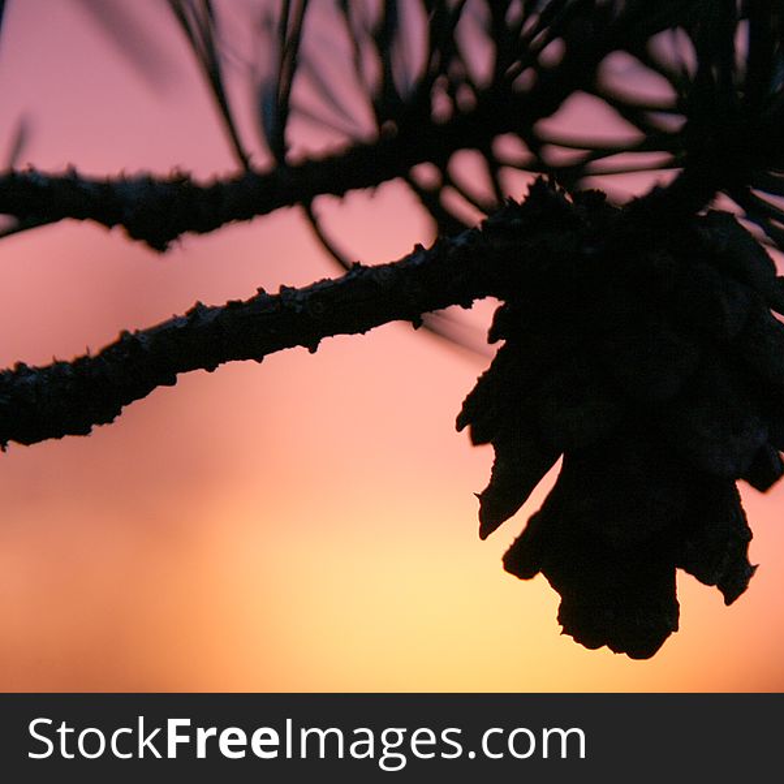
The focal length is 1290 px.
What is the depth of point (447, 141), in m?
0.175
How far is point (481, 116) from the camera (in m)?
0.174
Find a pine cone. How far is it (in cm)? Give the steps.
Pixel: (645, 416)
Endpoints: (606, 642), (676, 228)
Size in the image = sqrt((676 - 606)^2 + (642 - 228)^2) = 420 px
True size ≈ 4.7 cm
Distance = focal length * true size / size in the image = 1290 * 4.7 / 420 = 14.4 cm
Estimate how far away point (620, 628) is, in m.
0.149
